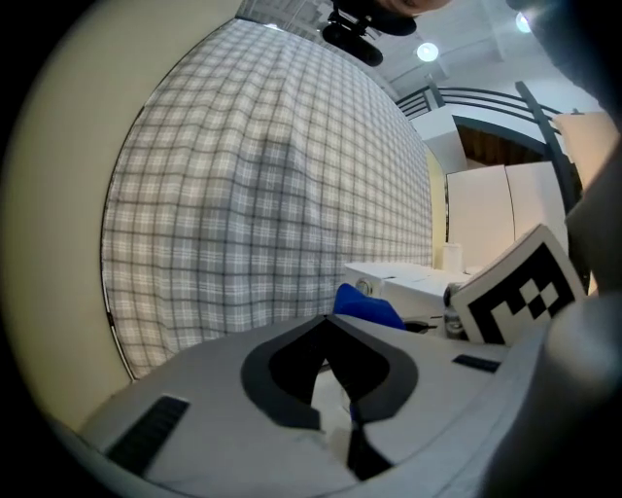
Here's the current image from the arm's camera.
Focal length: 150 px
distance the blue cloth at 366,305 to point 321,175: 45 cm
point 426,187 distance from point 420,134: 65 cm
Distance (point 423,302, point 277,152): 51 cm
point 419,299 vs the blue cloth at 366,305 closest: The blue cloth at 366,305
